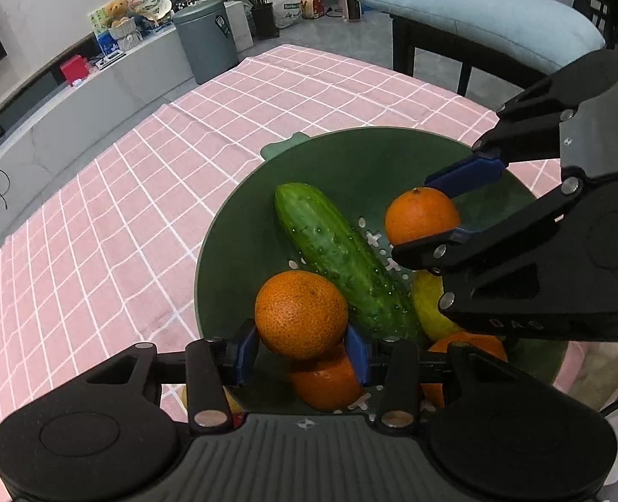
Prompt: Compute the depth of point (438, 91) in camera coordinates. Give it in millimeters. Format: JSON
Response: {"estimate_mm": 354}

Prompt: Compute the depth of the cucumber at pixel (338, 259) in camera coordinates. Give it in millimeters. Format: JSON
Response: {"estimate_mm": 175}

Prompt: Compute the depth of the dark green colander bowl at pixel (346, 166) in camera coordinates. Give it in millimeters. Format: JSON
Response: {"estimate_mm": 212}

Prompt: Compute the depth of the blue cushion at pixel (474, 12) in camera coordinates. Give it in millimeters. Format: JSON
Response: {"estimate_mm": 335}

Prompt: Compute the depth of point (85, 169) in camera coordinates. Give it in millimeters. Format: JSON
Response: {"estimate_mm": 383}

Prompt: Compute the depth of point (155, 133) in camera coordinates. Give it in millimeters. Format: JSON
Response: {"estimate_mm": 390}

